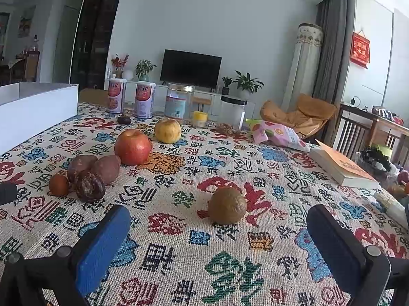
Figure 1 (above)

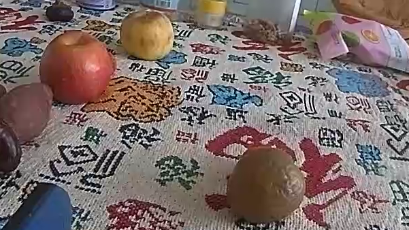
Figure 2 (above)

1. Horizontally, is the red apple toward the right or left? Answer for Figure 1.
Left
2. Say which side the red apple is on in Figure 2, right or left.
Left
